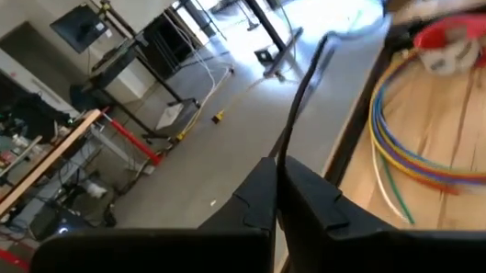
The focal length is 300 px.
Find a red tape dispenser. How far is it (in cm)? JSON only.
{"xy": [468, 39], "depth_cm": 44.2}
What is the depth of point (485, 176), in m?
0.334
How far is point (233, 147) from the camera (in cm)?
230.9
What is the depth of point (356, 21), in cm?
259.5
